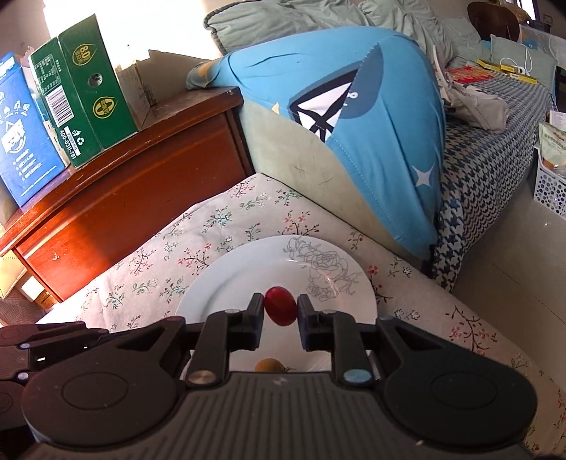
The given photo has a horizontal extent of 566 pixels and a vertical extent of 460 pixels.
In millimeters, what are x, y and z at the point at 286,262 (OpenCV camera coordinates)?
(8, 27, 286)

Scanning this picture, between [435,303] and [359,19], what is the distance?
0.856 meters

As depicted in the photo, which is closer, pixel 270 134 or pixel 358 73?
pixel 358 73

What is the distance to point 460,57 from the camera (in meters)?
0.812

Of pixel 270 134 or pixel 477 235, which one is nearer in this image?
pixel 270 134

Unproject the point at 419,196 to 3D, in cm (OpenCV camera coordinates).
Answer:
(12.4, -3.7, 20.8)

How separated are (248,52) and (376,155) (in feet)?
0.783

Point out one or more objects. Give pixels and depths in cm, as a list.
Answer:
- yellow-orange fruit (269, 365): 18.6 cm
- small red tomato (280, 310): 13.6 cm
- wooden cabinet (124, 198): 35.6 cm
- green carton (85, 92): 23.3 cm

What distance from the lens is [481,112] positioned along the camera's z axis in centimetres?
30.5

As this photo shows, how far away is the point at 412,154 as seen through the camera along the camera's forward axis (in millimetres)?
185

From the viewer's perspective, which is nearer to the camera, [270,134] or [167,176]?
[270,134]

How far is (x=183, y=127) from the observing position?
0.343 metres

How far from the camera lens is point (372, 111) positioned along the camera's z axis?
183 mm

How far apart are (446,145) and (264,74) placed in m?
0.272

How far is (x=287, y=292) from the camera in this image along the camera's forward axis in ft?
0.462

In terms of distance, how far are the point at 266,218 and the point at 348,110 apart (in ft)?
0.629

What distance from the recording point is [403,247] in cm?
24.9

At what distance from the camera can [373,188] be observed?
0.749 ft
